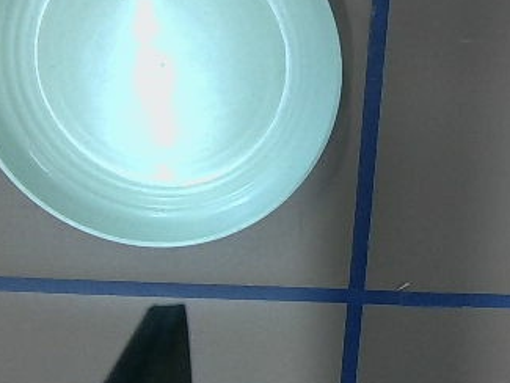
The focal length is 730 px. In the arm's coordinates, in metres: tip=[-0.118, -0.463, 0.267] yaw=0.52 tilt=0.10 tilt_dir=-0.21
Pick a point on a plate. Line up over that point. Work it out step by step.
Plate: at (151, 60)
Spot straight below the gripper: (351, 83)
Error right in the image ~ -0.109 m
Error up in the image ~ 0.016 m
Image right, in the arm's axes = (cos(yaw), sin(yaw)) = (cos(0.52), sin(0.52)) = (0.868, 0.497)
Image up, in the arm's axes = (-sin(yaw), cos(yaw)) = (-0.497, 0.868)
Move = error right * image right + error up * image up = -0.109 * (0.868, 0.497) + 0.016 * (-0.497, 0.868) = (-0.103, -0.040) m
Target = tip + move = (-0.118, -0.463) + (-0.103, -0.040) = (-0.221, -0.503) m
Length of the move = sqrt((-0.103)**2 + (-0.040)**2) = 0.110 m
Lined up to begin with (within 0.02 m)? 0.110 >= 0.02, so no
